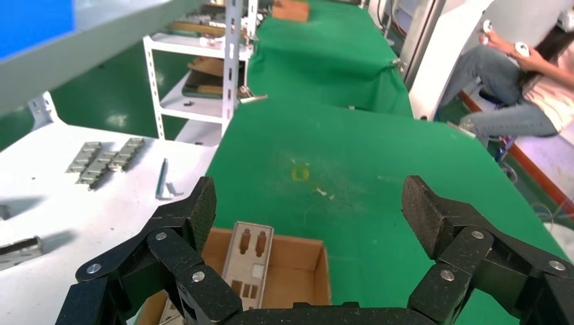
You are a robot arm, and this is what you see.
Is distance camera to the spot at (402, 105) smaller than 800 millimetres? Return JSON.
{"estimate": false}

From the camera, how far is the spot at (522, 276), in mm? Return JSON.
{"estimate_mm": 94}

For the spot at (545, 97) and the spot at (187, 223), whose distance to the camera is larger? Return JSON.
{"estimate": "spot at (545, 97)"}

Compare the depth of the spot at (547, 301) and the spot at (187, 125); which is closer to the camera? Return JSON.
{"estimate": "spot at (547, 301)"}

Checking: how far is the spot at (300, 26) from my camera right now, in mm? Return JSON.
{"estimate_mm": 1362}

Straight-line distance, the spot at (545, 97) to the spot at (402, 105), in mm? Return JSON.
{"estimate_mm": 859}

Measure how far the spot at (187, 125) and the spot at (522, 276) are from each other. Use mm. Return JSON.
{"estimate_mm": 1853}

